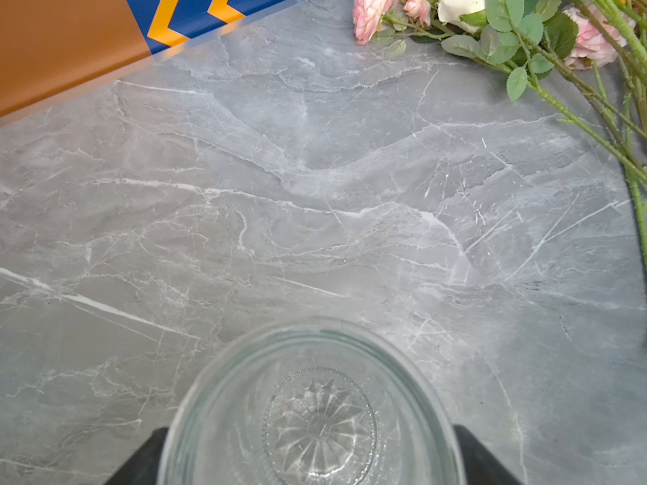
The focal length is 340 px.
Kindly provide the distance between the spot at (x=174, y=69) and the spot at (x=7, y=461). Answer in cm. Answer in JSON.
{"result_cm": 39.1}
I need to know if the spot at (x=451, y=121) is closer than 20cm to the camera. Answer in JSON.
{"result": false}
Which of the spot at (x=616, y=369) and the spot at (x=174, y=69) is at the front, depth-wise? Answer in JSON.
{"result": "spot at (x=616, y=369)"}
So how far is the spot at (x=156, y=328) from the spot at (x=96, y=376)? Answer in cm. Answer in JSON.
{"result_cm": 5.6}
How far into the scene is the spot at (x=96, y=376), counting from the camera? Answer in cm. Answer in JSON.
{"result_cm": 27.1}
